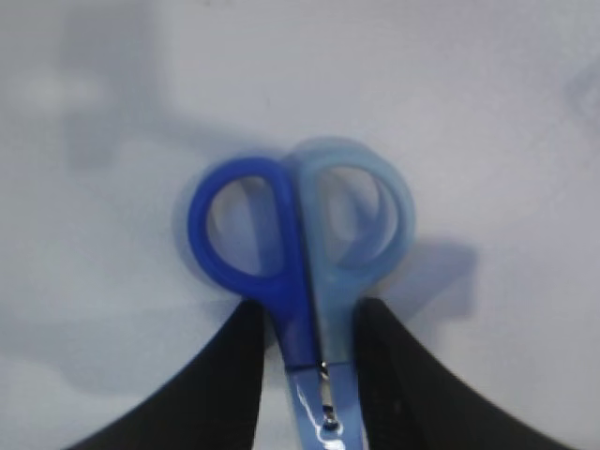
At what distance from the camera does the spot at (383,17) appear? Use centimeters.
9.6 centimeters or so.
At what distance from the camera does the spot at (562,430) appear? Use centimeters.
13.1 centimeters or so.
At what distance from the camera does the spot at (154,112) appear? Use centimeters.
10.0 centimeters or so.
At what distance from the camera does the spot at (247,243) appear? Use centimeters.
10.6 centimeters or so.
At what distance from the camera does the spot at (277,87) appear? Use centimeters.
9.9 centimeters or so.
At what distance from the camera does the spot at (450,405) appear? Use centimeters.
7.3 centimeters or so.
